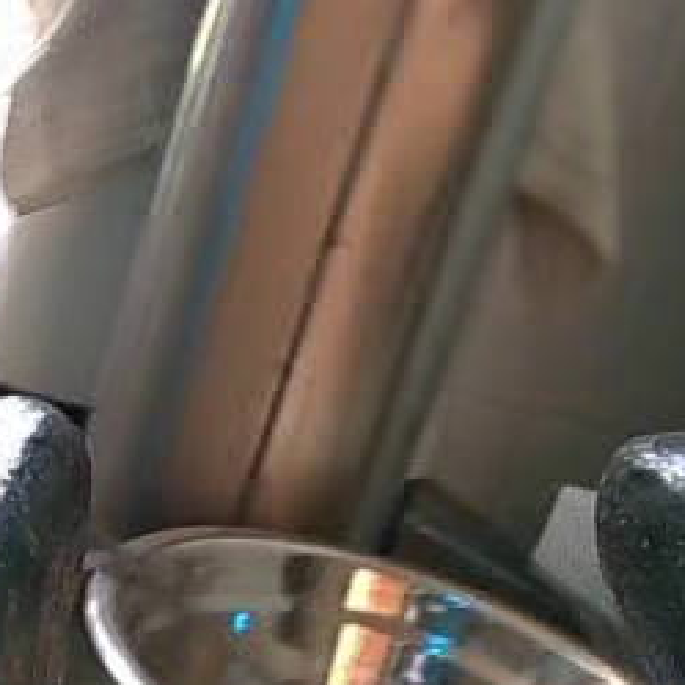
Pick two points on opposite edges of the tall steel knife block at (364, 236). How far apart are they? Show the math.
True size ≈ 10.6 cm
Edges: (162, 172), (479, 273)
Size in the image = √((479 - 162)² + (273 - 172)²) = 333 px
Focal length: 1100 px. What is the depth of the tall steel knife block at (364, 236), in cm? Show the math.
Depth = focal length · true size / size in the image = 1100 · 10.6 / 333 = 35.0 cm
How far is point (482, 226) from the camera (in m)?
0.348
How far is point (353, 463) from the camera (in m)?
0.362
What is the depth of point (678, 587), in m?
0.088
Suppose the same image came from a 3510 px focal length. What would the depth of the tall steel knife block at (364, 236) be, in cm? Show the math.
Depth = focal length · true size / size in the image = 3510 · 10.6 / 333 = 111.7 cm
